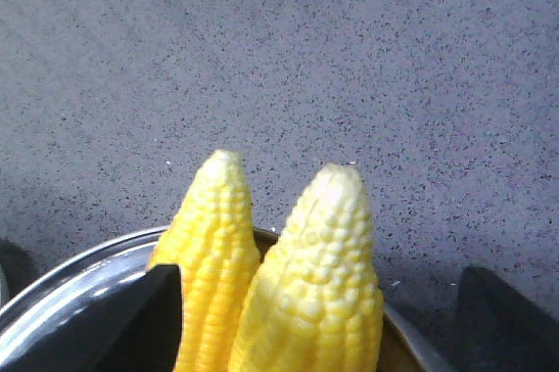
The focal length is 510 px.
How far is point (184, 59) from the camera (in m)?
0.497
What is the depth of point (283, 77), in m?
0.443
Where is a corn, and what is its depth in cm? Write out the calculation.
Pixel: (304, 360)
Edge pixels: (247, 295), (381, 320)
Apparent span = sqrt((381 - 247)^2 + (320 - 295)^2) = 136 px
Actual span ≈ 4.1 cm
Distance = focal length * actual span / apparent span = 510 * 4.1 / 136 = 15.4 cm
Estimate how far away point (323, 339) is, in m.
0.140
